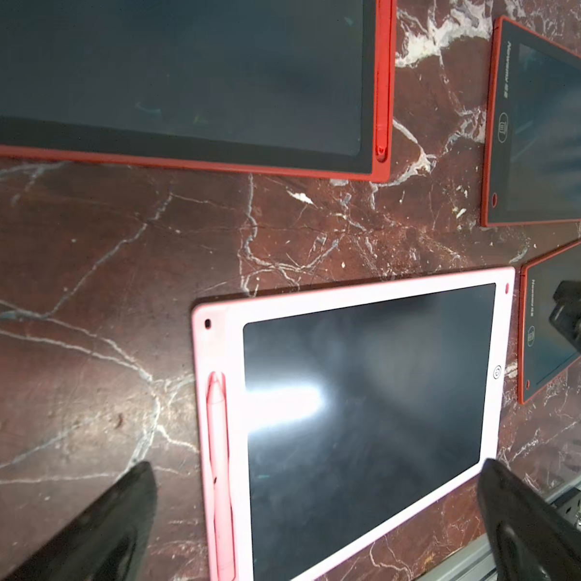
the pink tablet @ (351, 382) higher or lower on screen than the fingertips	higher
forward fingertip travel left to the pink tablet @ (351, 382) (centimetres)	10.4
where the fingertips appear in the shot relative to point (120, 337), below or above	below
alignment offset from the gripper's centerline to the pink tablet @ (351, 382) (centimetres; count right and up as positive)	2.3, -6.0
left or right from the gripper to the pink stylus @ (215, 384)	left
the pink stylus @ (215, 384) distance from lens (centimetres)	16.5
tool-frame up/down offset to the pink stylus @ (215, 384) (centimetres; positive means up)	-2.6
